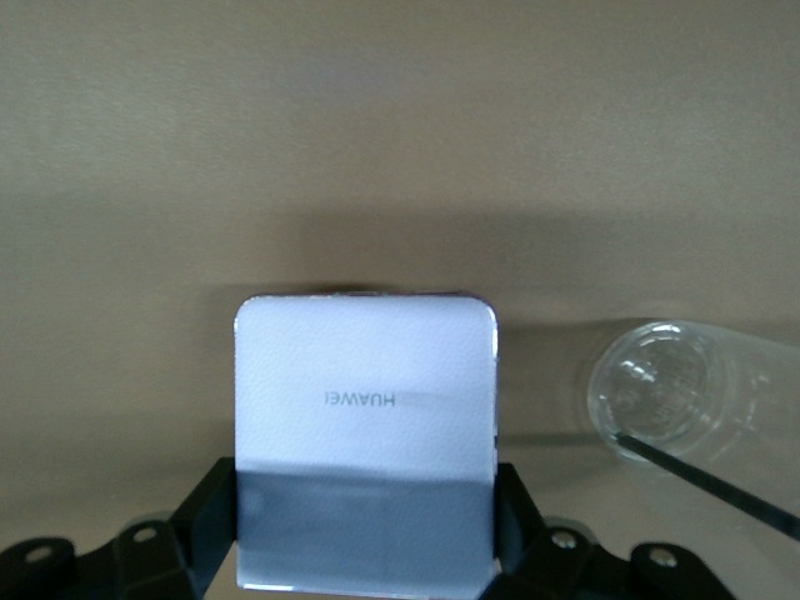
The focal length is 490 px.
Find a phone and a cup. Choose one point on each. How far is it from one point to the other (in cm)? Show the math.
Phone: pixel (365, 394), depth ≈ 13.7 cm
Cup: pixel (661, 400), depth ≈ 20.9 cm
Gap across the image ≈ 12.5 cm
Depth gap = 20.9 - 13.7 = 7.2 cm
Distance = √(gap across the image² + depth gap²) = √(12.5² + 7.2²) = 14.4 cm
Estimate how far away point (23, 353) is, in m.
0.17
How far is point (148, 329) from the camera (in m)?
0.18
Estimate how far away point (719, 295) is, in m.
0.20
